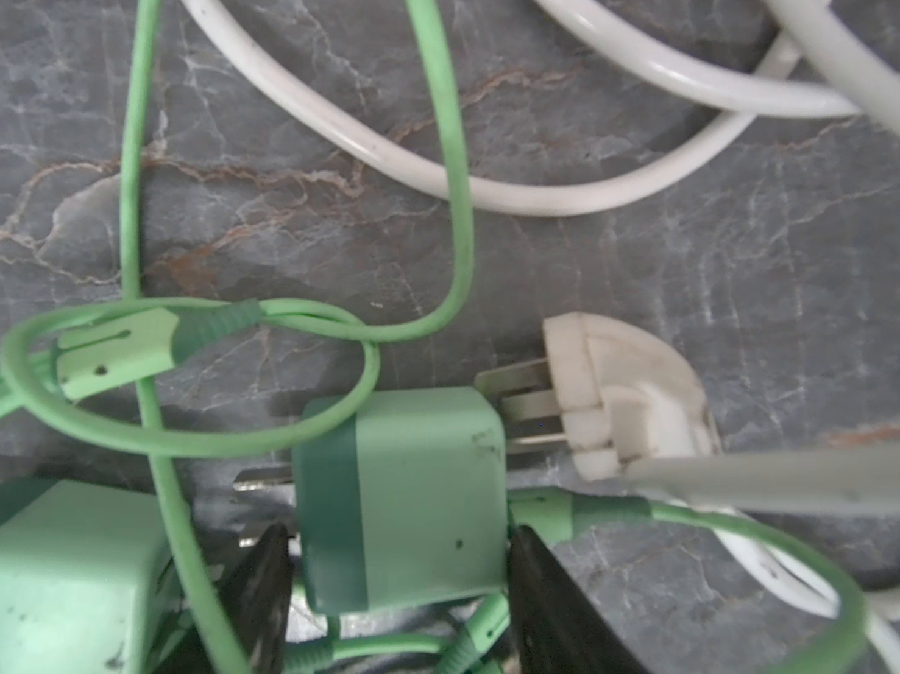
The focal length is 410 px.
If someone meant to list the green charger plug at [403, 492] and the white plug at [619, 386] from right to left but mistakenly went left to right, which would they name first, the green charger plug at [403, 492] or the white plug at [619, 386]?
The green charger plug.
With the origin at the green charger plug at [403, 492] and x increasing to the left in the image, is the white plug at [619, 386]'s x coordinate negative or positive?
Negative.
